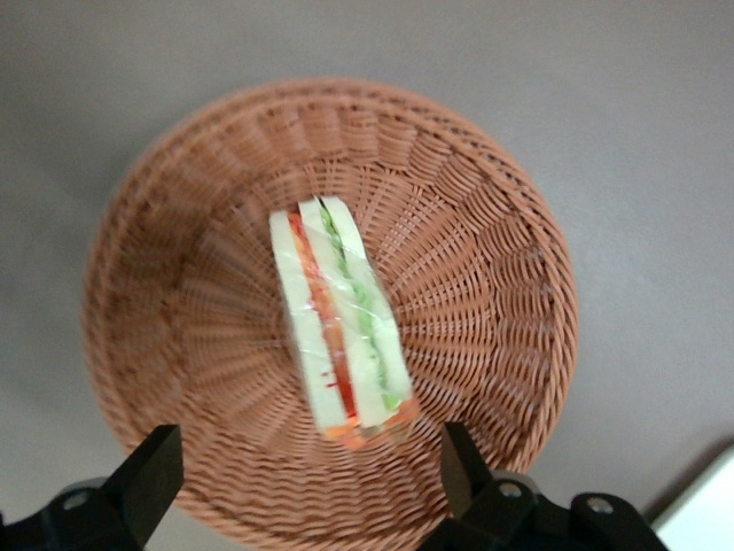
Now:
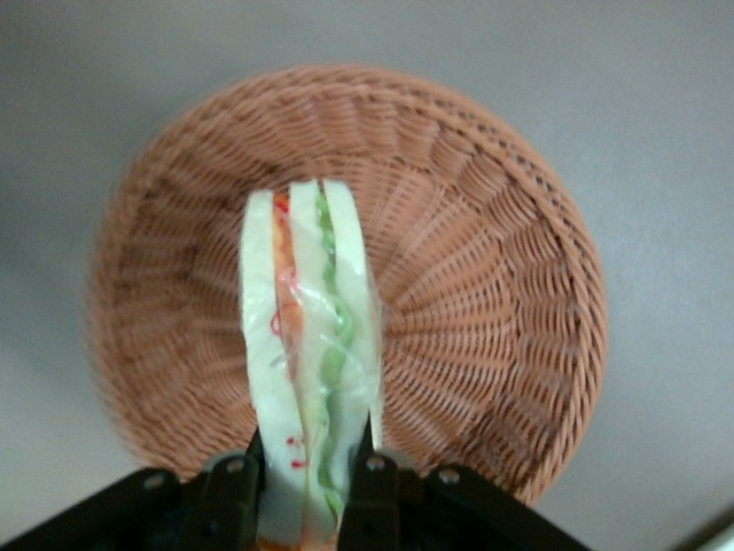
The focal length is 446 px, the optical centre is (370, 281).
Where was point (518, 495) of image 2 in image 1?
[511, 466]
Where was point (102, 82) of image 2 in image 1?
[84, 101]
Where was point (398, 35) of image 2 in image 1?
[371, 50]
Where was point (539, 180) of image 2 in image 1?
[509, 176]
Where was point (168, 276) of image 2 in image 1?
[158, 286]
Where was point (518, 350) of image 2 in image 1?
[499, 334]
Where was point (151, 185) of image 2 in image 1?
[142, 198]
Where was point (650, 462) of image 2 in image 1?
[622, 428]
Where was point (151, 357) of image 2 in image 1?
[151, 366]
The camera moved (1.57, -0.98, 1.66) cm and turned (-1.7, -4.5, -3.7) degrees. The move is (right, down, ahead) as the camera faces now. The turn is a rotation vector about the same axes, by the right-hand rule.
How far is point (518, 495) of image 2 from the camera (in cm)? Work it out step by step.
Same point in image 1: (511, 466)
Lens distortion: small
With the camera's turn undone = (511, 466) rotated by (1.7, 4.5, 3.7) degrees = (536, 465)
Shift in y = 465 - 495 = -30 px
Pixels from centre = 465 - 281 = 184 px
Depth = (focal length × move down - pixels from centre × move ahead) / shift = (446 × (-0.98) - 184 × 1.66) / (-30) = (-437.08 - 305.44) / (-30) = -742.52 / (-30) = 24.8 cm
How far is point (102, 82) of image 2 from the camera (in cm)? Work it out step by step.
Same point in image 1: (84, 101)
Lens distortion: small
With the camera's turn undone = (84, 101) rotated by (1.7, 4.5, 3.7) degrees = (140, 77)
Shift in x = 140 - 102 = 38 px
Pixels from centre = 140 - 370 = -230 px
Depth = (focal length × move right - pixels from centre × move ahead) / shift = (446 × 1.57 - (-230) × 1.66) / 38 = (700.22 - (-381.8)) / 38 = 1082.02 / 38 = 28.5 cm
